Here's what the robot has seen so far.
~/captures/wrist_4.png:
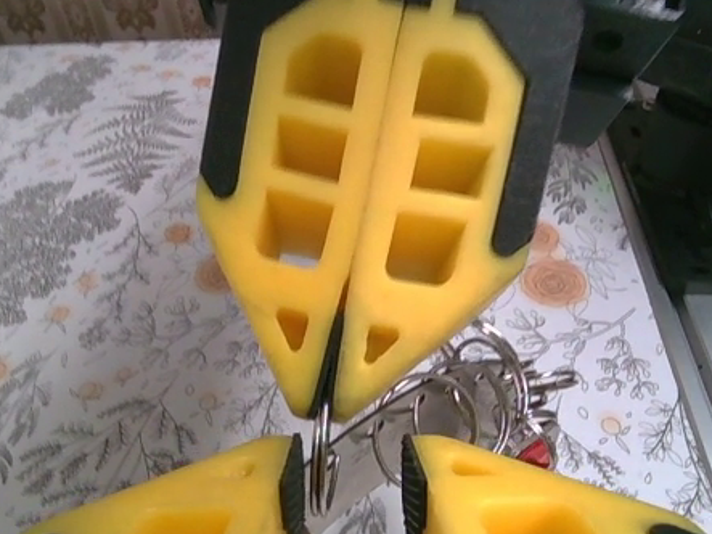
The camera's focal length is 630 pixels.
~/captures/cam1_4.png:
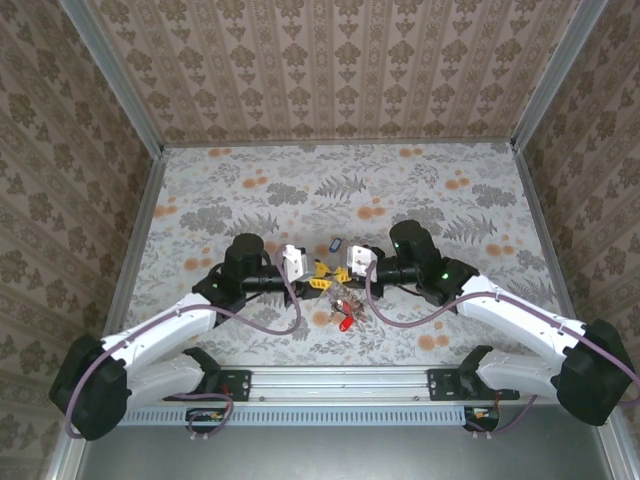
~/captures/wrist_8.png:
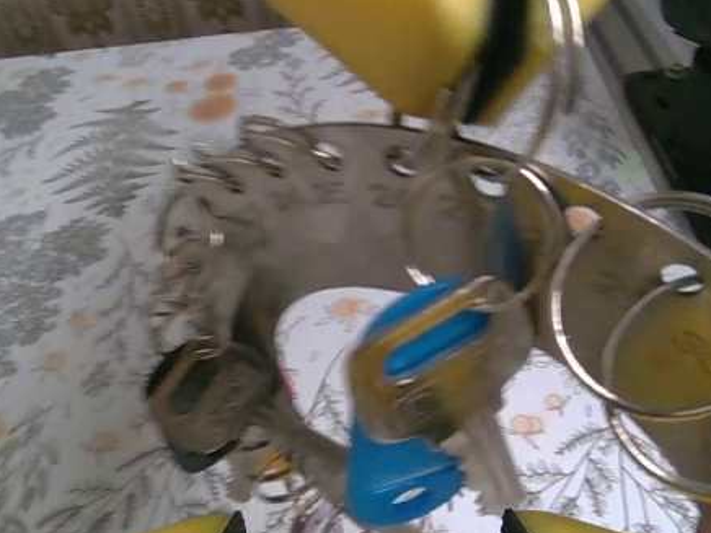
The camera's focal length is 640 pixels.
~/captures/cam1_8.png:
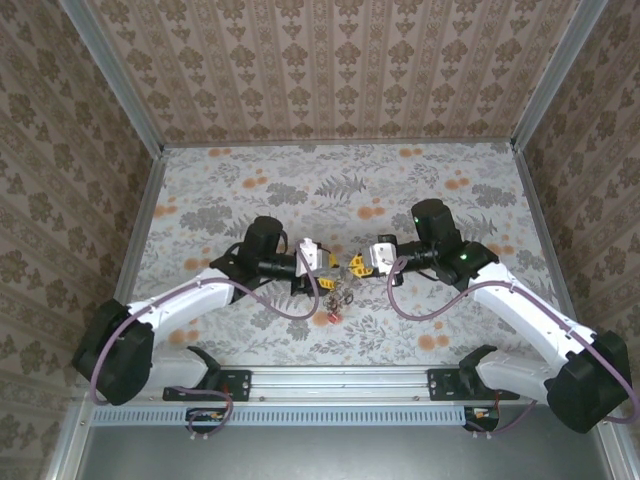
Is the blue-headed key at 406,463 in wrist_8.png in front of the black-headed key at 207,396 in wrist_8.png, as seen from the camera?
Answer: yes
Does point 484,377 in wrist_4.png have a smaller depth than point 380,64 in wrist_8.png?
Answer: no
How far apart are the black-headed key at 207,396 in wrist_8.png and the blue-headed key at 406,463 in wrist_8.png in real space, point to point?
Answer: 1.9 inches
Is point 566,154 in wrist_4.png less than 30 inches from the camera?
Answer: yes
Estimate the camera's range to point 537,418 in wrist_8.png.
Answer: 11.3 inches
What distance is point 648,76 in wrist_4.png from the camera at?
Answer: 14.2 inches
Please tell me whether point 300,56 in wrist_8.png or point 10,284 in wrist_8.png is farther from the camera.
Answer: point 300,56 in wrist_8.png
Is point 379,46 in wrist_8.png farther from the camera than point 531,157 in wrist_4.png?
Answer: no
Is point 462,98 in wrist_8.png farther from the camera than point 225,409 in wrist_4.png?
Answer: no
